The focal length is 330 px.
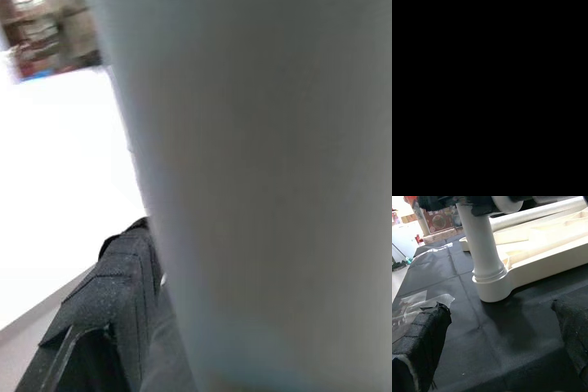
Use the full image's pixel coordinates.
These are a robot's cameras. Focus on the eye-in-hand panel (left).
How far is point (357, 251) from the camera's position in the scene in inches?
1.82

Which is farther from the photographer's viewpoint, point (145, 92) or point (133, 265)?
point (133, 265)

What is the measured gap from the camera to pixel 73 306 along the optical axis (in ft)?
0.210

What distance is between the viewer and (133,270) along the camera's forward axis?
0.240ft

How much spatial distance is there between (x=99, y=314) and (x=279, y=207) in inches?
1.59

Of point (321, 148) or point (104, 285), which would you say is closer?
point (321, 148)

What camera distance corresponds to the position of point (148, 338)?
74 mm

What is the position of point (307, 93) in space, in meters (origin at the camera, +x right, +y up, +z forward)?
(0.013, 0.012, 0.037)

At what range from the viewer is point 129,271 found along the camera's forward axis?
7.2cm

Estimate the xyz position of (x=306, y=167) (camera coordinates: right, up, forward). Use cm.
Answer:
(1.4, 0.4, 4.0)

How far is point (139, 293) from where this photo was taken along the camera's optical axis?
72 mm

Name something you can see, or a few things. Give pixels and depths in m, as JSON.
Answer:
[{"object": "leg", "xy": [281, 189], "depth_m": 0.042}]

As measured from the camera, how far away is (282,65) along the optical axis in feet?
0.117

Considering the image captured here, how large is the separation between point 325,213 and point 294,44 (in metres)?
0.022

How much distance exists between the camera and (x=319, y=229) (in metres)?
0.044

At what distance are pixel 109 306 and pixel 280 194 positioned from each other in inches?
1.61
